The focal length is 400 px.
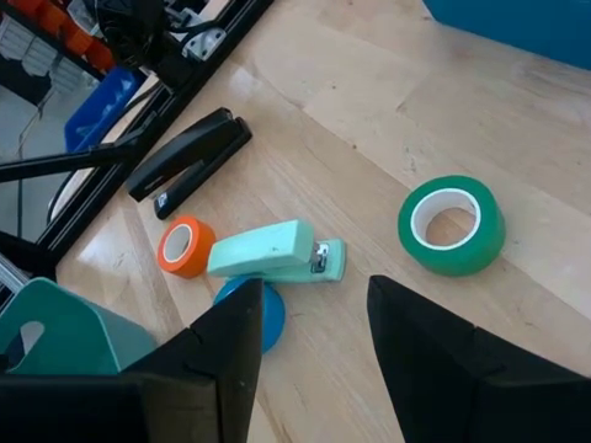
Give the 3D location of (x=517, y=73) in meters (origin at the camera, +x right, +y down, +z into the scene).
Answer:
(0.161, -0.108, 0.297)

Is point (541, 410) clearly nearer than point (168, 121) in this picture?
Yes

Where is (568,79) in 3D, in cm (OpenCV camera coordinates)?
(18.2, -9.5, 27.4)

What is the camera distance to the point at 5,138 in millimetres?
4169

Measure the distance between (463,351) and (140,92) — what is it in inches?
28.89

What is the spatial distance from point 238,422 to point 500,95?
0.996 feet

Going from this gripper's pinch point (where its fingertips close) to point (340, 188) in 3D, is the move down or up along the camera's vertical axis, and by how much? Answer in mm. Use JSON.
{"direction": "up", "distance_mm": 47}

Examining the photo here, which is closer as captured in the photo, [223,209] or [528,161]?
[528,161]

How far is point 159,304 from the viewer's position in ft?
1.38

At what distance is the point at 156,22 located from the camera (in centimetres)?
49.7

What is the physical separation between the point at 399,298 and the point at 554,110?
24.9cm

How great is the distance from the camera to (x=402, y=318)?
83 millimetres

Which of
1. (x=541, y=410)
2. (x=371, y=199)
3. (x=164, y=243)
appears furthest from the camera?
(x=164, y=243)

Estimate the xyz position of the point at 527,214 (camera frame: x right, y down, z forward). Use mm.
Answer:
(143, -4, 253)

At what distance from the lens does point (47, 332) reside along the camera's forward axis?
1.227 feet

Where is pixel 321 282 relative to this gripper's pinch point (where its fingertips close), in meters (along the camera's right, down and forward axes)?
(0.015, 0.029, 0.208)

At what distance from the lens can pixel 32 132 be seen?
3855 millimetres

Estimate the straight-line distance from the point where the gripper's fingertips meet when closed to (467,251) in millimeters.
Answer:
162

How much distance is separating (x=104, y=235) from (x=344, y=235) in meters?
0.39

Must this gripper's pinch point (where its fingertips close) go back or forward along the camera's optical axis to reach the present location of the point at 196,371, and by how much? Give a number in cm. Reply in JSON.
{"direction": "back", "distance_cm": 5.2}

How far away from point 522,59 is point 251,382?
0.32 metres

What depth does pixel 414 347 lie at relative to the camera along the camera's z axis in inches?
3.09

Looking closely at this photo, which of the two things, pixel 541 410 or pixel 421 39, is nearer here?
pixel 541 410

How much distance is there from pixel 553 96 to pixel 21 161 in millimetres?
586

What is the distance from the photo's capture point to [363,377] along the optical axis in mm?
267

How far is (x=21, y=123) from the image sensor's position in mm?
4158

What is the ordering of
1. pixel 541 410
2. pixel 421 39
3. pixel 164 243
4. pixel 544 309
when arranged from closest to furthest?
pixel 541 410 → pixel 544 309 → pixel 421 39 → pixel 164 243
